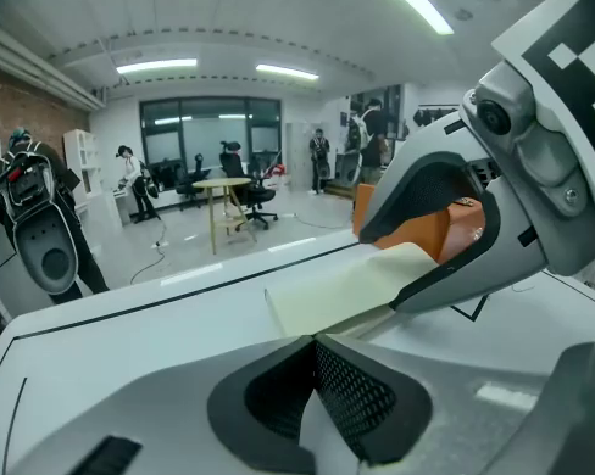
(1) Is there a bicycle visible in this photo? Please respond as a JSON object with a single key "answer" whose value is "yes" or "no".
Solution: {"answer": "no"}
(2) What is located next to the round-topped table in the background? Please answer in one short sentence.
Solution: A black office chair is next to the round-topped table.
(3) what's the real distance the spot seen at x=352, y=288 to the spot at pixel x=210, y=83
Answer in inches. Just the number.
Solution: 209.6
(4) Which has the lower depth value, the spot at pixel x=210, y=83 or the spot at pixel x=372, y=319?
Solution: spot at pixel x=372, y=319
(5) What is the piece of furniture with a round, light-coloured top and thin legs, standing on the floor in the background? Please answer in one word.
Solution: Table
